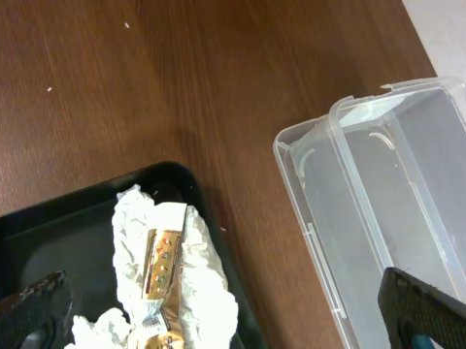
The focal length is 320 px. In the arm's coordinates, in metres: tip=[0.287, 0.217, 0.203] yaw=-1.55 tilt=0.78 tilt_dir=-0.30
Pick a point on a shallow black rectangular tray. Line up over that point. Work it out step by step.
Shallow black rectangular tray: at (25, 243)
Spot straight below the gripper: (160, 271)
Error right in the image ≈ -0.110 m
Error up in the image ≈ 0.021 m
Image right, in the arm's axes = (cos(yaw), sin(yaw)) = (cos(-1.55), sin(-1.55)) = (0.021, -1.000)
Image up, in the arm's axes = (-sin(yaw), cos(yaw)) = (1.000, 0.021)
Move = error right · image right + error up · image up = -0.110 · (0.021, -1.000) + 0.021 · (1.000, 0.021) = (0.019, 0.110) m
Goal = tip + move = (0.287, 0.217) + (0.019, 0.110) = (0.306, 0.327) m
Distance to move = √(0.019² + 0.110²) = 0.112 m
Lined up before the move (within 0.02 m)? 0.112 ≥ 0.02, so no
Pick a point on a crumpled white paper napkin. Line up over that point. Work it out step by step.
Crumpled white paper napkin: at (204, 282)
Spot straight below the gripper: (160, 271)
Error right in the image ≈ 0.040 m
Error up in the image ≈ -0.009 m
Image right, in the arm's axes = (cos(yaw), sin(yaw)) = (cos(-1.55), sin(-1.55)) = (0.021, -1.000)
Image up, in the arm's axes = (-sin(yaw), cos(yaw)) = (1.000, 0.021)
Move = error right · image right + error up · image up = 0.040 · (0.021, -1.000) + (-0.009) · (1.000, 0.021) = (-0.008, -0.040) m
Goal = tip + move = (0.287, 0.217) + (-0.008, -0.040) = (0.279, 0.177) m
Distance to move = √((-0.008)² + (-0.040)²) = 0.041 m
Lined up before the move (within 0.02 m)? 0.041 ≥ 0.02, so no
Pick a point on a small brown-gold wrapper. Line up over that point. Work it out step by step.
Small brown-gold wrapper: at (161, 267)
Spot straight below the gripper: (160, 271)
Error right in the image ≈ 0.000 m
Error up in the image ≈ 0.004 m
Image right, in the arm's axes = (cos(yaw), sin(yaw)) = (cos(-1.55), sin(-1.55)) = (0.021, -1.000)
Image up, in the arm's axes = (-sin(yaw), cos(yaw)) = (1.000, 0.021)
Move = error right · image right + error up · image up = 0.000 · (0.021, -1.000) + 0.004 · (1.000, 0.021) = (0.004, 0.000) m
Goal = tip + move = (0.287, 0.217) + (0.004, 0.000) = (0.291, 0.217) m
Distance to move = √(0.004² + 0.000²) = 0.004 m
Lined up before the move (within 0.02 m)? 0.004 < 0.02, so yes
